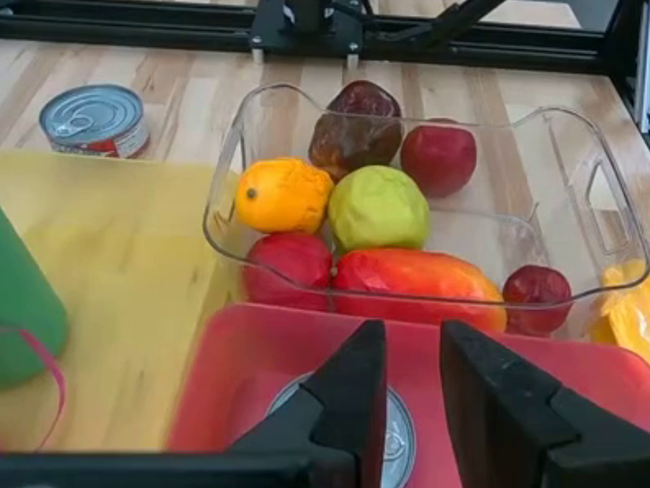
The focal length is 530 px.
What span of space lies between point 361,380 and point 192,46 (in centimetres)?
61.3

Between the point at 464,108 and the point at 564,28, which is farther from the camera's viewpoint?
the point at 564,28

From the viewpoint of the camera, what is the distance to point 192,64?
0.60 metres

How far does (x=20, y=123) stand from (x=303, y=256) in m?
0.35

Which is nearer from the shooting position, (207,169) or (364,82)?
(207,169)

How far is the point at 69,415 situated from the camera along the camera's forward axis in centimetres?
33.6

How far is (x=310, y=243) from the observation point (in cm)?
35.2

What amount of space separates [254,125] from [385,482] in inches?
10.13

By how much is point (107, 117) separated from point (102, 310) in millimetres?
191

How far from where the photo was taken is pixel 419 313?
31.6 centimetres

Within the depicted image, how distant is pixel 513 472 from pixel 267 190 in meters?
0.29

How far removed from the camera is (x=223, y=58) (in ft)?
1.99

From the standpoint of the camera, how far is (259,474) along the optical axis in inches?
1.39

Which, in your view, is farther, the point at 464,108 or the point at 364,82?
the point at 464,108

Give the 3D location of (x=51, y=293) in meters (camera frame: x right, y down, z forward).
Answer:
(-0.176, 0.032, 0.357)

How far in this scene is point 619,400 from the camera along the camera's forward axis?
0.946 ft

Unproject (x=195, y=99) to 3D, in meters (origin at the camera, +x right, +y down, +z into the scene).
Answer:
(-0.131, -0.149, 0.558)

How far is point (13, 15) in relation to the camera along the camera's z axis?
2.072 ft

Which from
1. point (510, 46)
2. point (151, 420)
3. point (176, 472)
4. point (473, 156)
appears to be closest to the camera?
point (176, 472)

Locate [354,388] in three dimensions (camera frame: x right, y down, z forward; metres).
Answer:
(0.004, 0.020, 0.073)

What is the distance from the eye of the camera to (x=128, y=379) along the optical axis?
0.35 m

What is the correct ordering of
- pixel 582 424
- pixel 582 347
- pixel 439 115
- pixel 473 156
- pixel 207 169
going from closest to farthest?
1. pixel 582 424
2. pixel 582 347
3. pixel 207 169
4. pixel 473 156
5. pixel 439 115

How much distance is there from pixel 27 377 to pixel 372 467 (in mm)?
341
